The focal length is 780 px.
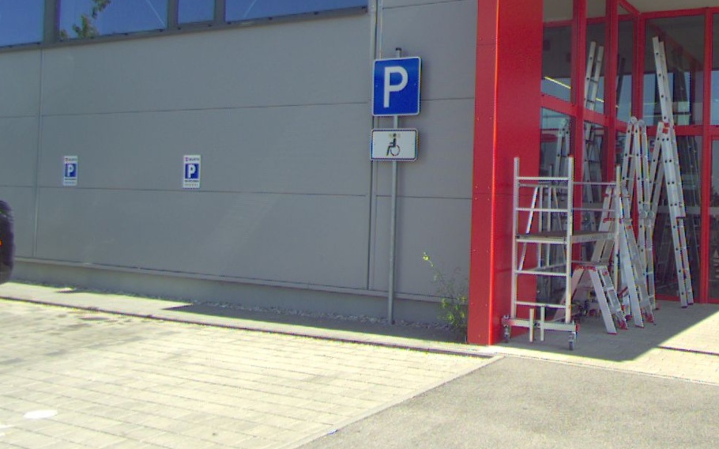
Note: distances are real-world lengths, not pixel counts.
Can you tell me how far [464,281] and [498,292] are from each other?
1.21 ft

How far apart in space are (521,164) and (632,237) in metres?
3.04

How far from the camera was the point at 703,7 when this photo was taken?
33.2 ft

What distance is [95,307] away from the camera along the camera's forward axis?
9675 mm

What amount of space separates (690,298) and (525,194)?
3.78 meters

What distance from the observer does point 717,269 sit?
1027 cm

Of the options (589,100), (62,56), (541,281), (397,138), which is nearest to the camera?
(397,138)

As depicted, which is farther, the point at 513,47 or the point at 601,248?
the point at 601,248

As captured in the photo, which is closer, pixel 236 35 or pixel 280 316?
pixel 280 316

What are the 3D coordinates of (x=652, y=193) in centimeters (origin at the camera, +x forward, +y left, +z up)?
(1041, -411, 40)

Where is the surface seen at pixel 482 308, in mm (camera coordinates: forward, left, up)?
(7148, -1153, -750)

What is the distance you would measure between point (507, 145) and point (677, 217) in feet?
13.5

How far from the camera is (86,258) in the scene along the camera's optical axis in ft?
37.6

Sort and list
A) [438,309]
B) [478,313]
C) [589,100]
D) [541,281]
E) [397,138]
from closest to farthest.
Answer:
[478,313] → [438,309] → [397,138] → [541,281] → [589,100]

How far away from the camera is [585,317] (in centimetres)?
834

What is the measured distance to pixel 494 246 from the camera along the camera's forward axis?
7207 millimetres

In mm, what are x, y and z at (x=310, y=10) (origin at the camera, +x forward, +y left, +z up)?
(9129, 545, 2387)

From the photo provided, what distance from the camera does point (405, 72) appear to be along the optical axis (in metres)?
8.30

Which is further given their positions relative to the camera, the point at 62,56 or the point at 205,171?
the point at 62,56

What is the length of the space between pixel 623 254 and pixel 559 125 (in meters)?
2.09

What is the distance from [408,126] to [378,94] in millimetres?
504

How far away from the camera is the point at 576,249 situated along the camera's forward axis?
9782 mm

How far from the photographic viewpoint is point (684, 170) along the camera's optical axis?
10.8 m
